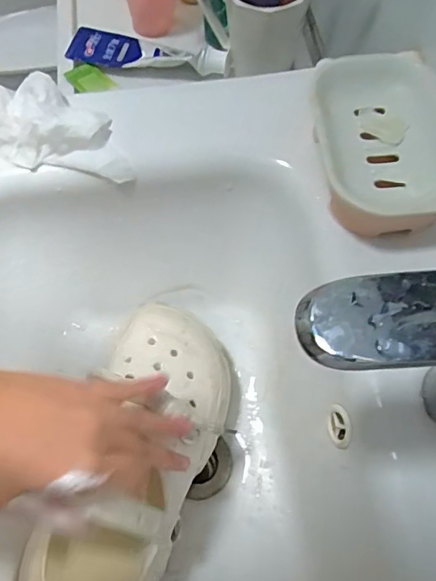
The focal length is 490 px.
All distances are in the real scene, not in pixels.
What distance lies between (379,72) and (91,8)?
525 mm

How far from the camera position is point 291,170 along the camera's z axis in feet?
1.335

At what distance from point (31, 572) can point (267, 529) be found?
18.2cm

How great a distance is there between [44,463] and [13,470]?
1.4cm

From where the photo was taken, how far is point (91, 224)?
1.440 ft

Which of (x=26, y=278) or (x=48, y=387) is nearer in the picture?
(x=48, y=387)

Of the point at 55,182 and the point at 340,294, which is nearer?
the point at 340,294

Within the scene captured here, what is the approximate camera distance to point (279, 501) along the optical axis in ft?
1.312

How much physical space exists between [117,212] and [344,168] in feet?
0.643

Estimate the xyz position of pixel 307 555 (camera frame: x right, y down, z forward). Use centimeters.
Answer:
(6.5, 19.3, 35.8)

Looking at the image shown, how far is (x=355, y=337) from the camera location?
0.624 feet

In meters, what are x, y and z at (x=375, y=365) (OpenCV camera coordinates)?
(0.059, 0.028, 0.187)

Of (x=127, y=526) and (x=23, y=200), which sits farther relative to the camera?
(x=23, y=200)

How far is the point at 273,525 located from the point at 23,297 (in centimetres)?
28.9

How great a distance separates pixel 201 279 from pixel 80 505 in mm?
253

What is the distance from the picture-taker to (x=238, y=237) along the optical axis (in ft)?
1.485

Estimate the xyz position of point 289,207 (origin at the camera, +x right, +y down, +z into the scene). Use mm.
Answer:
(60, -71, 425)

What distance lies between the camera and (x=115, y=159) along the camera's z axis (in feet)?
1.320

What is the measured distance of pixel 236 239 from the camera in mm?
454

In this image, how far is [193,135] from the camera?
420mm

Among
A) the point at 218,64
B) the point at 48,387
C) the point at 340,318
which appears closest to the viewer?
the point at 340,318

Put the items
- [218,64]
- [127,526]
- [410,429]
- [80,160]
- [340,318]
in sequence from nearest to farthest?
[340,318]
[127,526]
[410,429]
[80,160]
[218,64]

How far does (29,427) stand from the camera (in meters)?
0.233
